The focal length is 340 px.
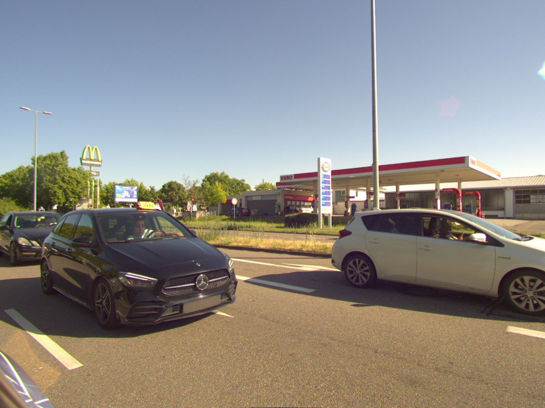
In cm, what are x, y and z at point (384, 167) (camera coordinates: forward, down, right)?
(3572, -380, 1189)

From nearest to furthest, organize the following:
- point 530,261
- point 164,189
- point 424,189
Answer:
point 530,261 → point 424,189 → point 164,189

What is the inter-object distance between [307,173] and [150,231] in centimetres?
3721

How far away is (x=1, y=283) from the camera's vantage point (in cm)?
740

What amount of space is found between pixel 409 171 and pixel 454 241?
3098cm

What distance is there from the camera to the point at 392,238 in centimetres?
579

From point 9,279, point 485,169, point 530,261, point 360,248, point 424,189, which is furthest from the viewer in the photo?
point 424,189

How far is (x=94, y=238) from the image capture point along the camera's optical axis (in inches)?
221

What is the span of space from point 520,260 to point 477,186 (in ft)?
180

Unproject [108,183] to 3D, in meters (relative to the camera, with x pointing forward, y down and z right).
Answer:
(79.24, -4.54, -37.59)

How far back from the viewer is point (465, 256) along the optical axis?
501cm

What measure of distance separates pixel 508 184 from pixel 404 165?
26.0 meters

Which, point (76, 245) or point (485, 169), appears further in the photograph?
point (485, 169)

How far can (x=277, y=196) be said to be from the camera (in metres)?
54.9

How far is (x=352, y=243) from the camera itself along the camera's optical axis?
20.6 feet

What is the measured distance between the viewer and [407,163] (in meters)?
34.0

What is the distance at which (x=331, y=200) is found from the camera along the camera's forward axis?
3221 centimetres

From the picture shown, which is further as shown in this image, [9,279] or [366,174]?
[366,174]

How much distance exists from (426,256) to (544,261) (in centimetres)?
151

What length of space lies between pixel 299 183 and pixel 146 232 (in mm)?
41115

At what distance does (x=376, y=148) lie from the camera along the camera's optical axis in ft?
31.8

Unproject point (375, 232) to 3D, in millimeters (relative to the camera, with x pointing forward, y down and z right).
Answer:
(6058, 500, 1865)

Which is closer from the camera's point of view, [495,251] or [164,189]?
[495,251]
